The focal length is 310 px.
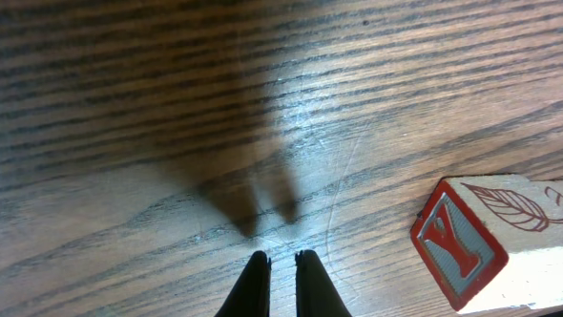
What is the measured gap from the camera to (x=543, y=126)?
9.1cm

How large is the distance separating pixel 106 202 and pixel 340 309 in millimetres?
62

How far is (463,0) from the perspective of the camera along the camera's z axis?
0.06m

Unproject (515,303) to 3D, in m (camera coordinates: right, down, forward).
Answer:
(0.069, 0.043, 0.091)

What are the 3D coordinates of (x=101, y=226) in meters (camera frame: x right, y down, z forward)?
(-0.049, 0.019, 0.083)

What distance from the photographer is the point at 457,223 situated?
0.297 feet

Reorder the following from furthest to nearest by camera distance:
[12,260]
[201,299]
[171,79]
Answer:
1. [201,299]
2. [12,260]
3. [171,79]

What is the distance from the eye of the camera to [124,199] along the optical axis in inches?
3.09

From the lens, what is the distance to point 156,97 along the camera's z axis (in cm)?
6.3

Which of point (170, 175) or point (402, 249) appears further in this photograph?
point (402, 249)

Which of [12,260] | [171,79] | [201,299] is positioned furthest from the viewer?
[201,299]

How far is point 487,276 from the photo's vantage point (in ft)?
0.27

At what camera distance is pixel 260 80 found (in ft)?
0.21

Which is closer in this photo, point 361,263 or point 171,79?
point 171,79

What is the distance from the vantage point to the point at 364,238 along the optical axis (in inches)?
4.38

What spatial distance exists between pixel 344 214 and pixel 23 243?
92 mm

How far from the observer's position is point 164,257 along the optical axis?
0.10 meters

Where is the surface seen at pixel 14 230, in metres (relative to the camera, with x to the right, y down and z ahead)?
(-0.069, 0.019, 0.079)

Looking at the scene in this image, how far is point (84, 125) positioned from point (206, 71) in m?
0.03

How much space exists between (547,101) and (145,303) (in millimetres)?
143

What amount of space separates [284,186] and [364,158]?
23 millimetres

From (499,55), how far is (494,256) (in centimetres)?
5.0

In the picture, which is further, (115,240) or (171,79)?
(115,240)
